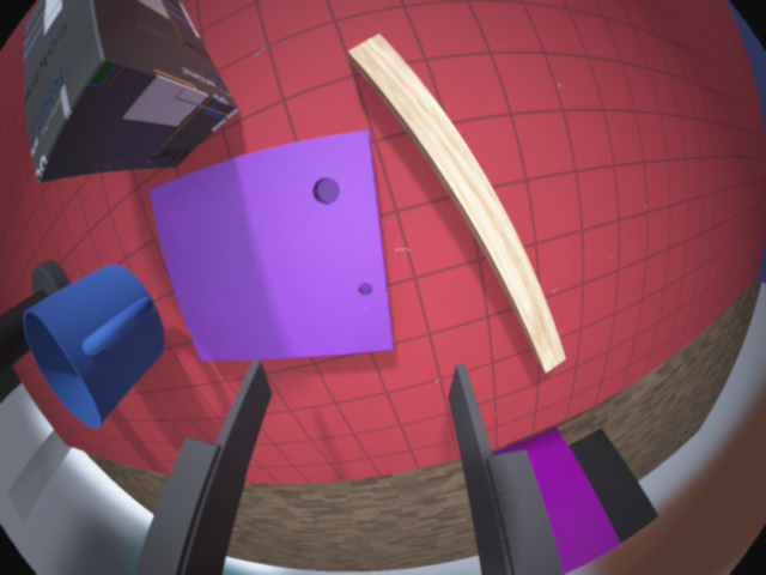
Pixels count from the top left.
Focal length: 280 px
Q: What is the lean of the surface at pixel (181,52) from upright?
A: 0°.
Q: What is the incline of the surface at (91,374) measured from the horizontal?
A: 90°.
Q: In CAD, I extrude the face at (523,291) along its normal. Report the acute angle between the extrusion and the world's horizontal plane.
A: 90°.
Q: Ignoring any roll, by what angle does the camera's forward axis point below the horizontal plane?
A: 68°.
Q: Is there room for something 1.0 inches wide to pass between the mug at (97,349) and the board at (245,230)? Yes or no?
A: No.
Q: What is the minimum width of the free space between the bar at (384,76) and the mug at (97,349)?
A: 6.3 inches.
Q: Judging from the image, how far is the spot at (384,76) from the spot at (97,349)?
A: 7.3 inches.
